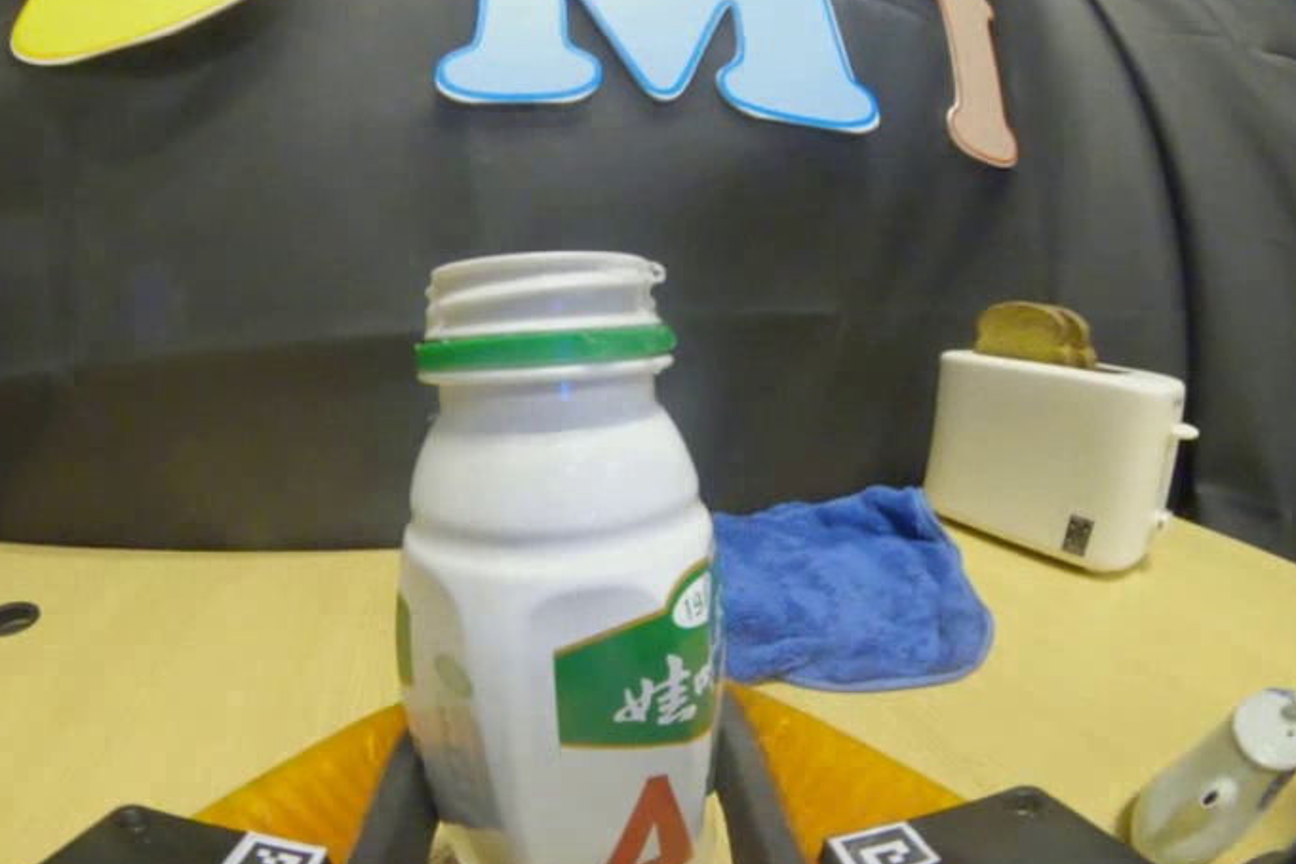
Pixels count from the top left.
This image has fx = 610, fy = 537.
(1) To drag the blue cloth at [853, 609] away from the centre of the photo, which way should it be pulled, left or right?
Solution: right
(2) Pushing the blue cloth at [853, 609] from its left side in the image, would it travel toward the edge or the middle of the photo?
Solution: the edge
